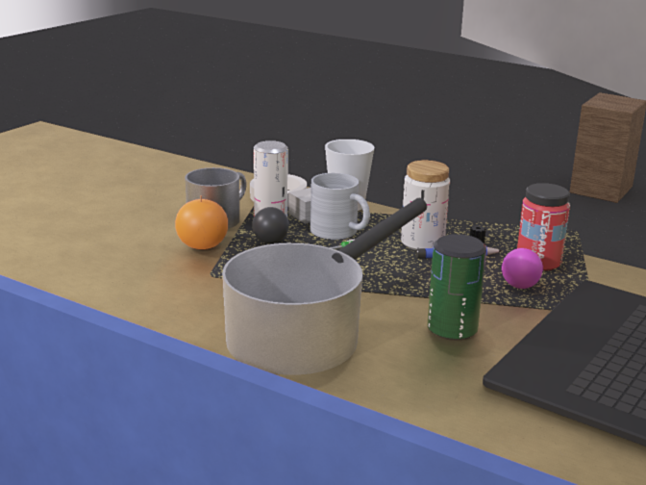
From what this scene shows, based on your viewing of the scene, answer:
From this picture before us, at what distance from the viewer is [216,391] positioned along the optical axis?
76.4 centimetres

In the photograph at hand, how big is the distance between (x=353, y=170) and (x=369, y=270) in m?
0.233

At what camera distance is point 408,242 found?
140.8 cm

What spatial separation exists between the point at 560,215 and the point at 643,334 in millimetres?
229

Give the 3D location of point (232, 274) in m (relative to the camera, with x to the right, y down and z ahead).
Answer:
(-0.114, 0.040, 1.152)

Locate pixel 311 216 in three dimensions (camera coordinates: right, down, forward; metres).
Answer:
(-0.017, -0.040, 1.455)

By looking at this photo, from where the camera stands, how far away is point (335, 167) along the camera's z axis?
1516 mm

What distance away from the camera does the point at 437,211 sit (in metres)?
1.379

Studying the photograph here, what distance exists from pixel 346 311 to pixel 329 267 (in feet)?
0.401

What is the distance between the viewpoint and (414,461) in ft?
2.213

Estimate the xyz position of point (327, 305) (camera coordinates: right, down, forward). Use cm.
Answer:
(0.5, 7.2, 105.6)

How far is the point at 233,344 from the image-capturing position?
43.75 inches

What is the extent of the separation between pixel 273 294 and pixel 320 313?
173 millimetres

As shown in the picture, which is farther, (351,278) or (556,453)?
(351,278)

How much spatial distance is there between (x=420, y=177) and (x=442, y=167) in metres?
0.043

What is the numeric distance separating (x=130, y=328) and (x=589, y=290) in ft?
2.333

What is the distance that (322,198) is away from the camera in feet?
4.664

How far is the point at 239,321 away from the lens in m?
1.082

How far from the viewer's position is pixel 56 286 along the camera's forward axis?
50.34 inches
